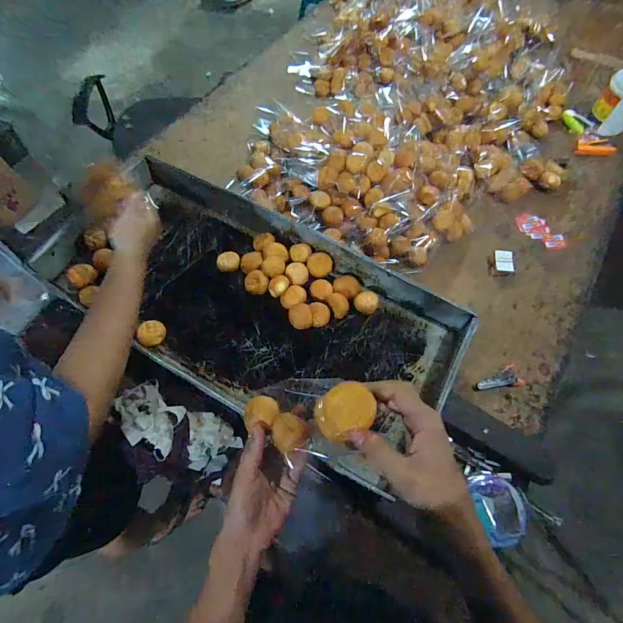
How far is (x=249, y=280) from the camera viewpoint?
2.425 ft

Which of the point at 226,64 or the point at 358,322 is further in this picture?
the point at 226,64

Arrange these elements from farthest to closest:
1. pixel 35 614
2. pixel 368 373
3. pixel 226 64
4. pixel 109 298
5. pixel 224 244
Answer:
pixel 226 64 > pixel 35 614 > pixel 224 244 > pixel 368 373 > pixel 109 298

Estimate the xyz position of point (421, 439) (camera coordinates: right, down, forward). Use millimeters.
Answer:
(104, 120, 340)

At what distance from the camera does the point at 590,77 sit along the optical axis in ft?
3.908

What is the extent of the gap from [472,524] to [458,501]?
0.084 feet

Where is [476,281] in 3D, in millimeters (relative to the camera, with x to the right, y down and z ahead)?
(377, -68, 829)

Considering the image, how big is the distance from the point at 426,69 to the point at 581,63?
0.603 m

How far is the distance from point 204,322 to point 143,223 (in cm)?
23.3

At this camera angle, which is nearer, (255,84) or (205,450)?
(205,450)

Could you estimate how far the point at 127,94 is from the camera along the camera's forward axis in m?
2.115

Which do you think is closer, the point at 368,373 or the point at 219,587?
the point at 219,587

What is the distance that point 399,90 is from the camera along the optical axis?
1027mm

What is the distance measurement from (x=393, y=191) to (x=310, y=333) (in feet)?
1.290

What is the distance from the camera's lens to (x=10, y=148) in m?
1.969

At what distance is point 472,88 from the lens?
1.077 metres

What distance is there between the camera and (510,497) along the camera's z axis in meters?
0.523

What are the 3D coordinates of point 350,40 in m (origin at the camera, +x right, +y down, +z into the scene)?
(0.120, -0.844, 1.127)

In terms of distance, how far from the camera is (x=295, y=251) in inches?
29.74

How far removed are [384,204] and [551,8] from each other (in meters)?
1.214

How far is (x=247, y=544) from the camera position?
1.322 ft

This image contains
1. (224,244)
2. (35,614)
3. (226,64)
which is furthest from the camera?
(226,64)

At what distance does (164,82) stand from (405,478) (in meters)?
2.590
